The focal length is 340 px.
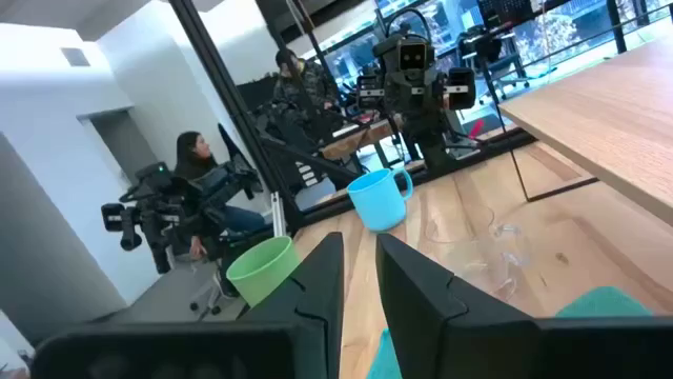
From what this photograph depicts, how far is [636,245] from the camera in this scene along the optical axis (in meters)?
0.325

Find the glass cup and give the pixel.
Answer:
(505, 247)

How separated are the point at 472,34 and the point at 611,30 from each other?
5.006 feet

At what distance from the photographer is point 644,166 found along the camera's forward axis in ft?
0.606

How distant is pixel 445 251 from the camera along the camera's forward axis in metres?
0.466

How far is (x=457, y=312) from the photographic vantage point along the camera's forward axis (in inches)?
2.42

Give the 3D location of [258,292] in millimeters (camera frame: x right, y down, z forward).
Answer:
(-84, 113, 376)

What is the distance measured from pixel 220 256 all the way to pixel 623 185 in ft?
2.869

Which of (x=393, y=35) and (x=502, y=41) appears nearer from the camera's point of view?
(x=393, y=35)

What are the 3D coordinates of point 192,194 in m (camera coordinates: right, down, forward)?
(-0.348, 0.012, 0.840)

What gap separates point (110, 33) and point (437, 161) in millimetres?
4700

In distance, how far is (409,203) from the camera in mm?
666

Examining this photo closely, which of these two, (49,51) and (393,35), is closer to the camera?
(393,35)

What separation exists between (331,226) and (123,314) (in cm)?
373.5

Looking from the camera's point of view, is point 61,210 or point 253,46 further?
point 253,46

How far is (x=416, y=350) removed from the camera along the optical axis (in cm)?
7.5

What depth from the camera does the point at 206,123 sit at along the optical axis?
415.6cm

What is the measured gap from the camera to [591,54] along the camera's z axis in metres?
4.031
